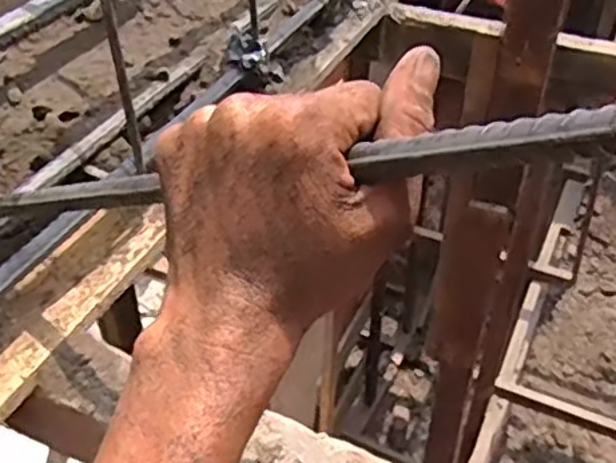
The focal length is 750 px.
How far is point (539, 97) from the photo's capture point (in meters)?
0.761

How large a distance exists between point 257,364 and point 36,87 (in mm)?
414

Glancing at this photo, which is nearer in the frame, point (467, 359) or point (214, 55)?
point (214, 55)

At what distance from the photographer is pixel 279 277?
0.883 ft

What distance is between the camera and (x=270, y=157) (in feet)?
0.830

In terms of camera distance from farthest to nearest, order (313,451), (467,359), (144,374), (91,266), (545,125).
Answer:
(467,359), (91,266), (313,451), (144,374), (545,125)

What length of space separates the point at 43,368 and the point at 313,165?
0.904 feet

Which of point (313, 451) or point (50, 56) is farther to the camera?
point (50, 56)

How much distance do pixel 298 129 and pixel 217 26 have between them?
47.3 cm

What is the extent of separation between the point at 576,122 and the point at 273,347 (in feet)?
0.434

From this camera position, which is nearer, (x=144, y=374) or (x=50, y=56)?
(x=144, y=374)

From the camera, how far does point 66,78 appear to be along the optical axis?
61.4 centimetres

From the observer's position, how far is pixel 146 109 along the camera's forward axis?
0.601 m

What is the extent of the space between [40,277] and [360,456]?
243mm

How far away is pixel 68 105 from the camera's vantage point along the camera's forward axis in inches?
22.89

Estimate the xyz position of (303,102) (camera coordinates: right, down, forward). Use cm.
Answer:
(-0.1, -4.4, 25.3)

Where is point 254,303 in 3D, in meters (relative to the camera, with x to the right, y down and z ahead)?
(-0.019, 0.026, 0.272)

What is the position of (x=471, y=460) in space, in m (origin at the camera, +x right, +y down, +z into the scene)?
(0.401, 0.563, 1.831)

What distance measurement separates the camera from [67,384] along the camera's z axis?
1.479ft

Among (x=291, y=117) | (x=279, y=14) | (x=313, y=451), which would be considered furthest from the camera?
(x=279, y=14)

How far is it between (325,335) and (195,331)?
267.2 cm

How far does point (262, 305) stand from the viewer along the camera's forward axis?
0.273m

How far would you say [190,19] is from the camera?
2.308 feet
